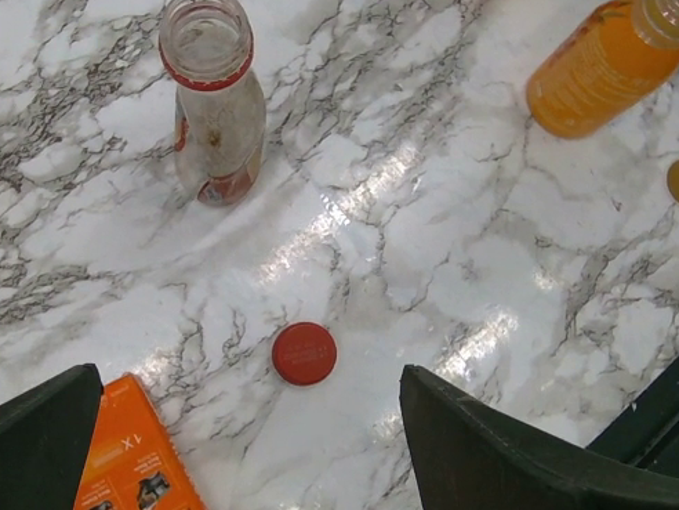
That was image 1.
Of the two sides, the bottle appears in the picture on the right.
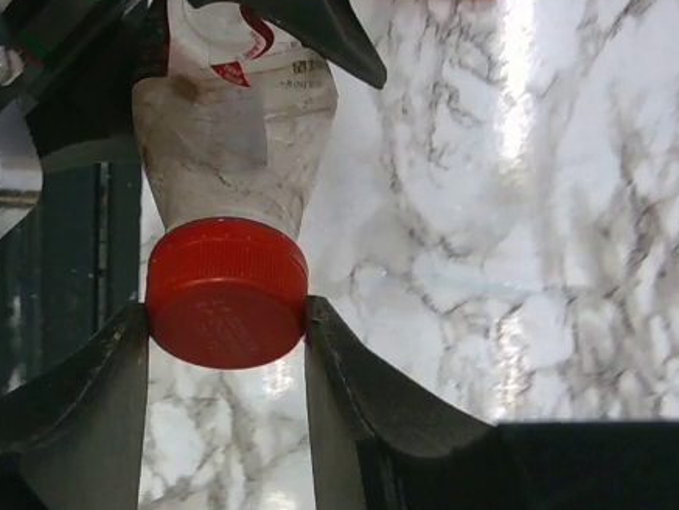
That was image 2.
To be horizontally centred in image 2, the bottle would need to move right.
